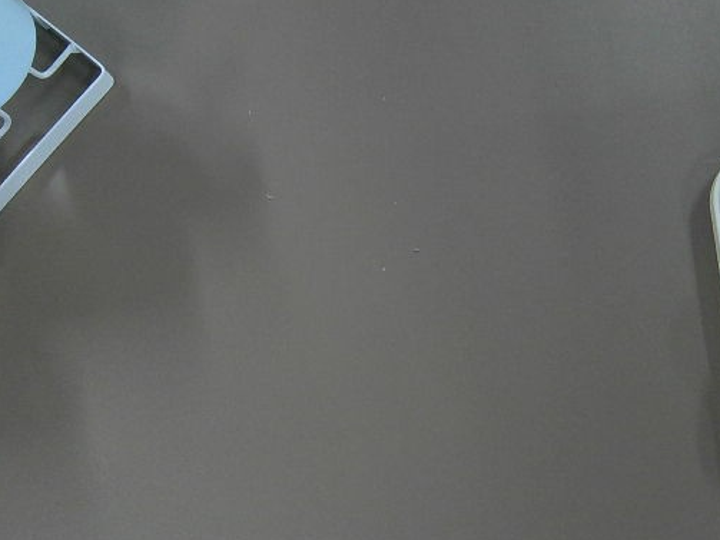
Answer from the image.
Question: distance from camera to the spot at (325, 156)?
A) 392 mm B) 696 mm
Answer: A) 392 mm

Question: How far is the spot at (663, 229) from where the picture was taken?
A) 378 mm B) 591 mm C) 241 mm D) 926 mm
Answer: A) 378 mm

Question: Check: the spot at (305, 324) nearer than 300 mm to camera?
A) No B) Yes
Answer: A) No

